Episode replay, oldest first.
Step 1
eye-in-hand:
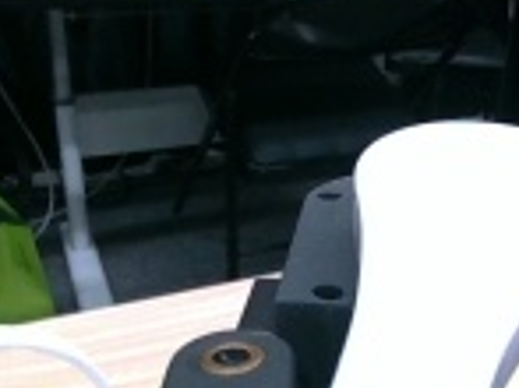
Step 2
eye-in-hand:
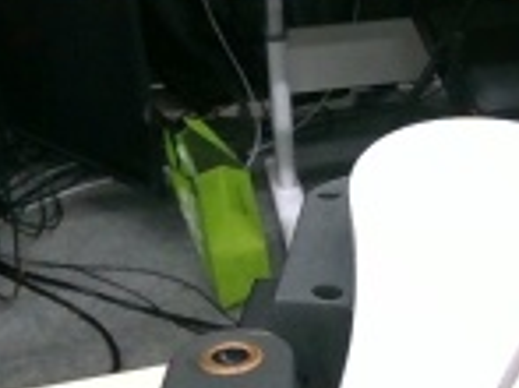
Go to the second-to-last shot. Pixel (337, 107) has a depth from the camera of 159 centimetres.
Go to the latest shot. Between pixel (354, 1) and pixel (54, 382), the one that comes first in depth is pixel (54, 382).
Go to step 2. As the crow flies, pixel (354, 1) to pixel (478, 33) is 58 centimetres.
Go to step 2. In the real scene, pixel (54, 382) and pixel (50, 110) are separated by 73 centimetres, point to point.
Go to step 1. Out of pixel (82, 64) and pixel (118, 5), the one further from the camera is pixel (82, 64).
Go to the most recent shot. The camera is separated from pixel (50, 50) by 176 centimetres.
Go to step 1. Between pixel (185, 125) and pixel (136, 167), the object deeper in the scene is pixel (136, 167).
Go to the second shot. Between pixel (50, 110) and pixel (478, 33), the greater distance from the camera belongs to pixel (50, 110).
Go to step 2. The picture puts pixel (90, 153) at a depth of 184 centimetres.
